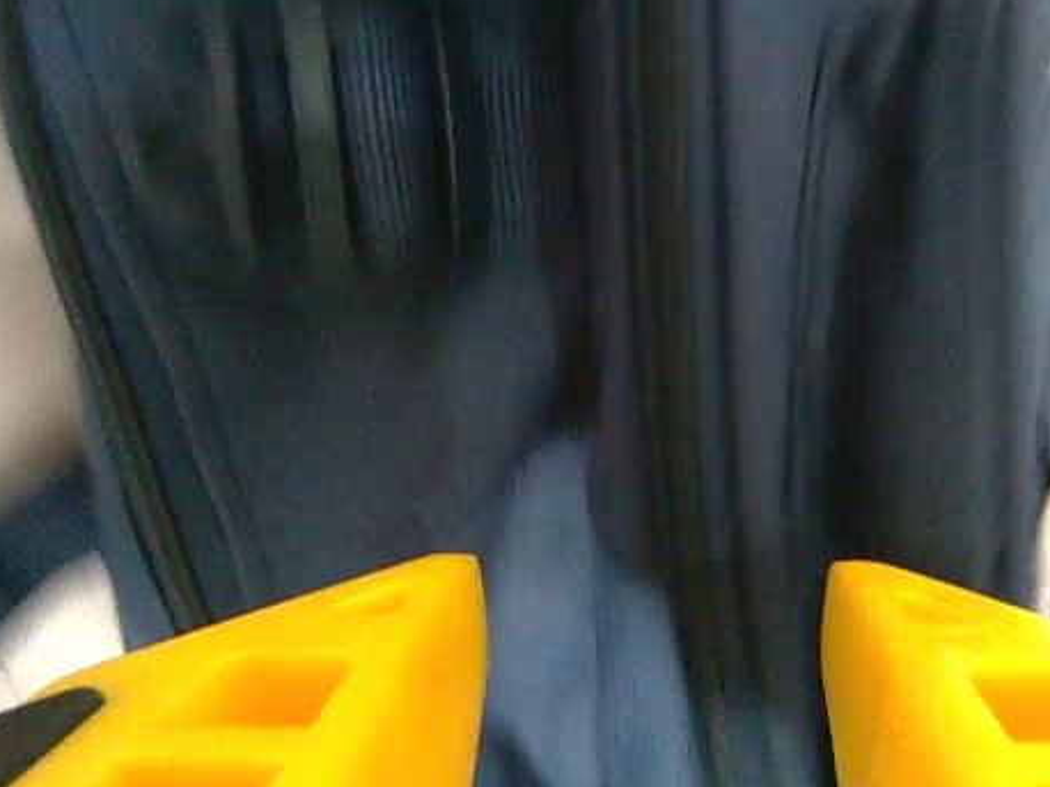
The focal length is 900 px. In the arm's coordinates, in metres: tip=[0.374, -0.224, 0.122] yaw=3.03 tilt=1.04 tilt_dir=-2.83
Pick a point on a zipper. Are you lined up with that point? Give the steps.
Zipper: pixel (124, 434)
Spot straight below the gripper: (295, 491)
Gap right in the image ≈ -0.014 m
Gap up in the image ≈ 0.008 m
Image right, in the arm's axes = (cos(yaw), sin(yaw)) = (cos(3.03), sin(3.03)) = (-0.994, 0.111)
Image up, in the arm's axes = (-sin(yaw), cos(yaw)) = (-0.111, -0.994)
Move = gap right · image right + gap up · image up = -0.014 · (-0.994, 0.111) + 0.008 · (-0.111, -0.994) = (0.013, -0.010) m
Goal = tip + move = (0.374, -0.224) + (0.013, -0.010) = (0.387, -0.234) m
Length of the move = √(0.013² + (-0.010)²) = 0.016 m
Lined up (within 0.02 m)? 0.016 < 0.02, so yes
